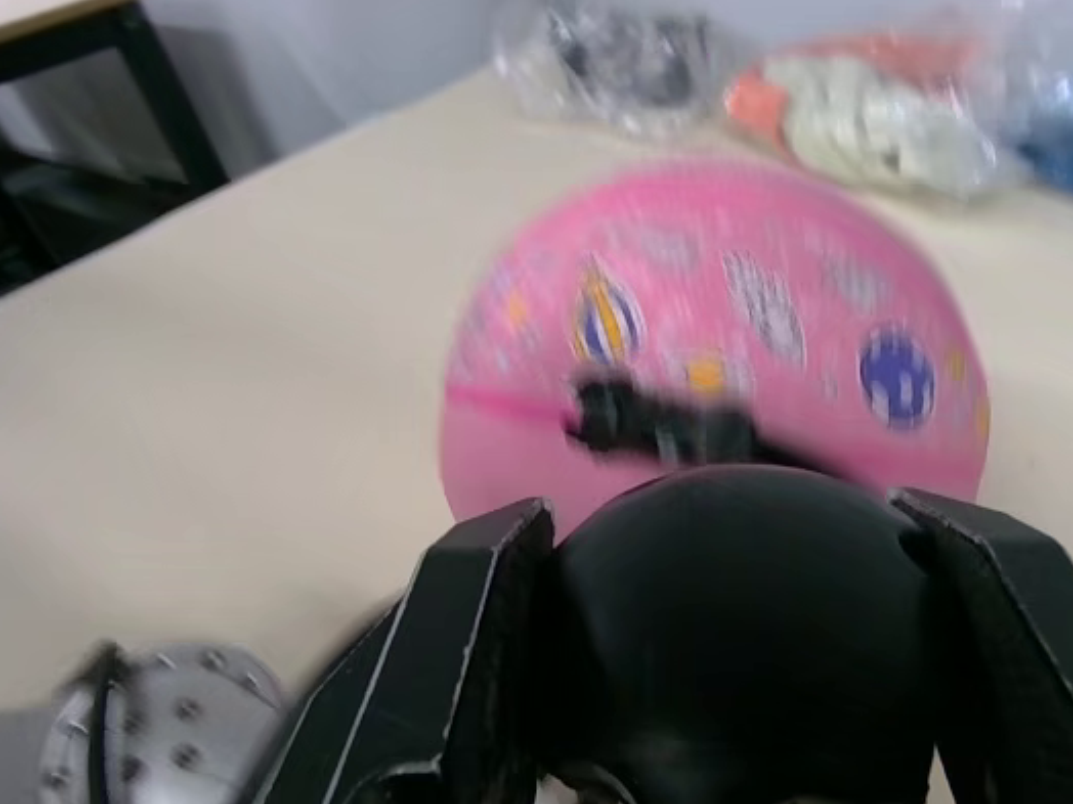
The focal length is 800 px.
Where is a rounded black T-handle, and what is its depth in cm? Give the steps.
Location: (738, 622)
Opposite edges: (534, 649), (932, 680)
Apparent span = sqrt((932 - 534)^2 + (680 - 649)^2) = 399 px
Real span: about 3.8 cm
Distance = focal length * real span / apparent span = 800 * 3.8 / 399 = 7.6 cm
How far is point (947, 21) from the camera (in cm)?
62.0
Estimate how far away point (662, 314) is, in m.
0.211
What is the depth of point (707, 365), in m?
0.205
